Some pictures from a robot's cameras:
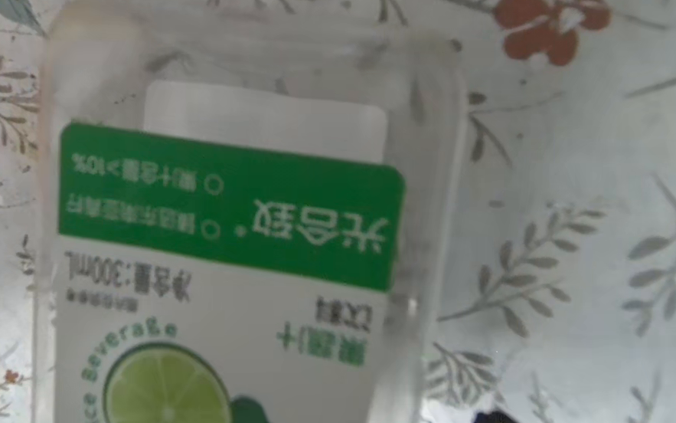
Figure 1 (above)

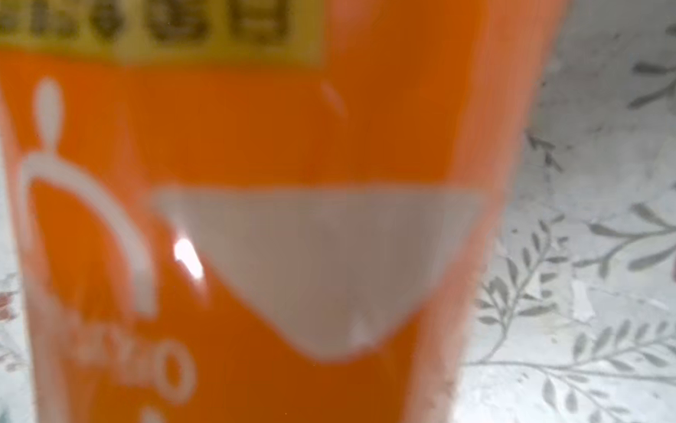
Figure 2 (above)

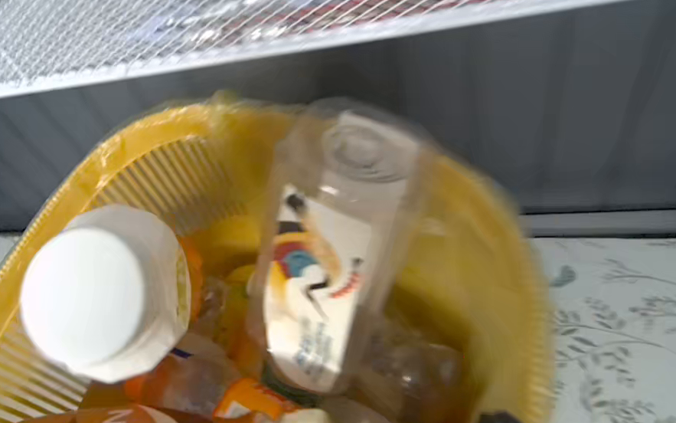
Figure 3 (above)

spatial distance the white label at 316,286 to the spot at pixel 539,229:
14.7 inches
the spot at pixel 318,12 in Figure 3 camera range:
8.7 inches
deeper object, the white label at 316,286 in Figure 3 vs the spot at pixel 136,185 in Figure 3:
The spot at pixel 136,185 in Figure 3
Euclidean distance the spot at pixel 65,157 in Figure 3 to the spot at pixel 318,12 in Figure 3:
17.0 inches
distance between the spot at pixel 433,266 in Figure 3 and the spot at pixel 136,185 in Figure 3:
7.1 inches
